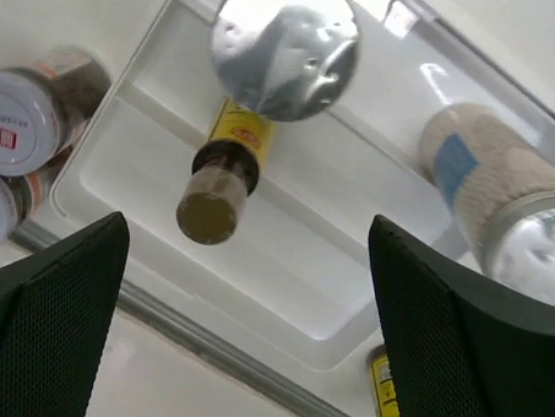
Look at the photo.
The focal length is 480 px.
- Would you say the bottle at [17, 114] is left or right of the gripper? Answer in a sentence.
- The bottle at [17, 114] is positioned to the gripper's left.
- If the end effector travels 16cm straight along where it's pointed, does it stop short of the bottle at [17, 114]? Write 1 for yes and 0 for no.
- 0
